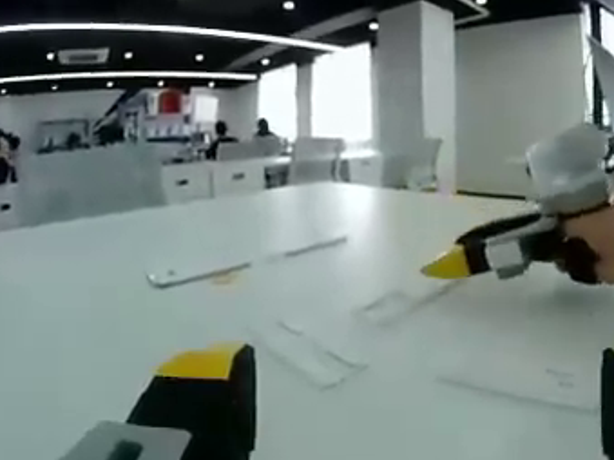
Input: the depth at the white table at (102,310), in metres? No need to be exact.
Output: 0.4 meters from the camera.
Input: Estimate how far from the lens the longer thin strip at (247,263) is. Answer in metres. No need to be exact.
Output: Around 0.5 meters.
Input: please estimate depth for the short strip at (303,352)
Answer in metres. No need to be exact.
Output: 0.3 meters.
Input: Of the two, the surface at (508,93) and the surface at (120,69), which is closest to the camera?
Output: Should be the surface at (508,93).
Input: For this image, determine the depth of the surface at (312,64). Answer in metres. No need to be exact.
Output: The camera is 5.9 meters from the surface at (312,64).
Input: What depth would a depth sensor at the camera report for the surface at (506,366), in metres? No need to be exact.
Output: About 0.2 meters from the camera.
Input: How much farther into the scene does the surface at (196,84) lie than the surface at (201,330), in metres? No need to be exact.
Output: The surface at (196,84) is 6.1 meters farther back.
